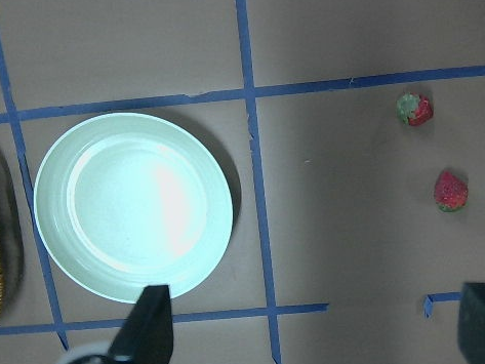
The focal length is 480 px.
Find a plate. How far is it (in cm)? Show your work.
Pixel: (133, 207)
Edge pixels: (35, 218), (230, 194)
Size in the image = √((230 − 35)² + (218 − 194)²) = 196 px
Real size ≈ 19.7 cm
Depth = focal length × real size ÷ size in the image = 480 × 19.7 ÷ 196 = 48.2 cm
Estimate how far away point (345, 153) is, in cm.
48.1
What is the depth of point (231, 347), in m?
0.535
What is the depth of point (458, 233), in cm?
50.0
